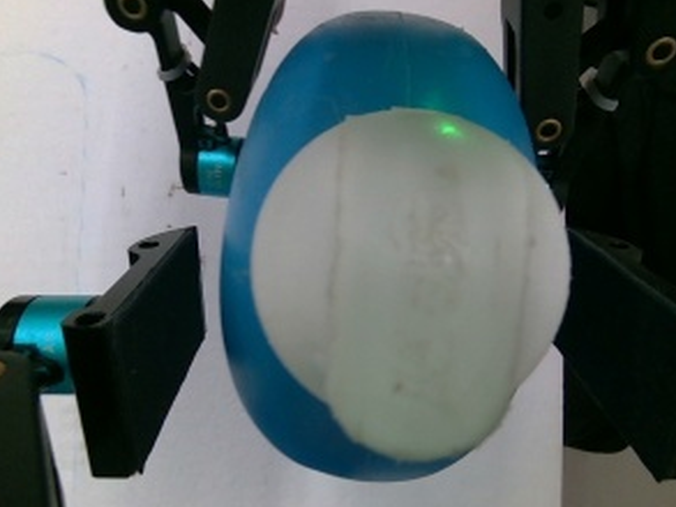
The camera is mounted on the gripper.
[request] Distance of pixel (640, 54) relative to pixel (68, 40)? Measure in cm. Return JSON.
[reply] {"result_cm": 32.8}
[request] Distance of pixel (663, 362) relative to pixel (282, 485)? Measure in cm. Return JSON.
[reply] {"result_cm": 27.9}
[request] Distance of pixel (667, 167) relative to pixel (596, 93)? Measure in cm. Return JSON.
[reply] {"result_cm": 37.1}
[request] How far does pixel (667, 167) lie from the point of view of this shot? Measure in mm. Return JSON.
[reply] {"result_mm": 411}
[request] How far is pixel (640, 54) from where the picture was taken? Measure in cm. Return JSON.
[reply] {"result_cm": 9.9}
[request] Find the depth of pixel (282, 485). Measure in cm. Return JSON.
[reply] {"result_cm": 30.7}
